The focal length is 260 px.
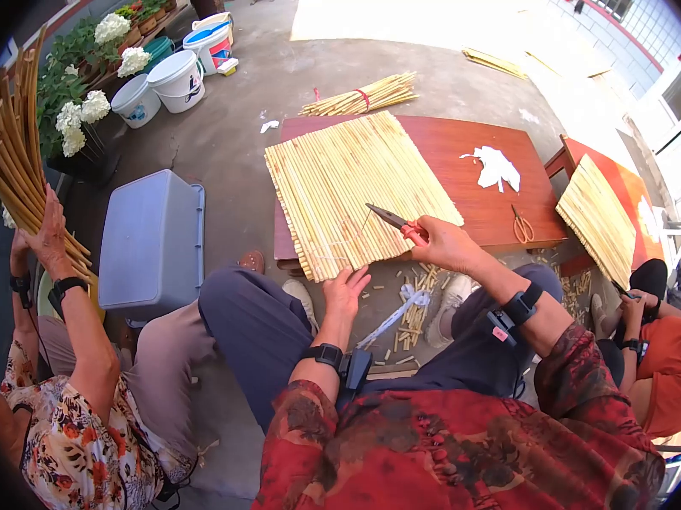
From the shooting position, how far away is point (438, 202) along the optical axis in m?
0.62

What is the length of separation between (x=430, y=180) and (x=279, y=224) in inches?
15.72

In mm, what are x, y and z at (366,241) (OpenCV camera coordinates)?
(56, -30, 565)

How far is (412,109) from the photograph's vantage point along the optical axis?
1.00 meters

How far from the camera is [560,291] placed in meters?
0.34

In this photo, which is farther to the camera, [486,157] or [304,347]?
[486,157]

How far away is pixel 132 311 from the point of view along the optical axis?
2.372 feet

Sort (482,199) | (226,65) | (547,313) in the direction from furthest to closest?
(226,65)
(482,199)
(547,313)

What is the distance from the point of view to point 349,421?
1.071ft

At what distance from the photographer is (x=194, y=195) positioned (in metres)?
0.83

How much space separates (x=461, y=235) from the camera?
0.35 m

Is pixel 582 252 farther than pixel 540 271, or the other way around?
pixel 582 252

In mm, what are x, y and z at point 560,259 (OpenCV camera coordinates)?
(903, 22, 793)

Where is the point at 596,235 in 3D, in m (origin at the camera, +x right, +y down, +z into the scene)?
(0.813, -0.059, 0.530)

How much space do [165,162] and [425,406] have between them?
122.9cm

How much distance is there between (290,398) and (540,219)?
82.3cm

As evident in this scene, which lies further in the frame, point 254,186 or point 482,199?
point 254,186

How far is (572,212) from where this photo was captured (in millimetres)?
568

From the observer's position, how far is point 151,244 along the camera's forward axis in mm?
615

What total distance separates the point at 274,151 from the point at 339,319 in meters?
0.49

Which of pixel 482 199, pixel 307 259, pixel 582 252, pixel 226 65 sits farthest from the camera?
pixel 226 65

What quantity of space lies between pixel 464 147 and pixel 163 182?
37.41 inches

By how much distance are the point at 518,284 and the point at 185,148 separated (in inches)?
49.09
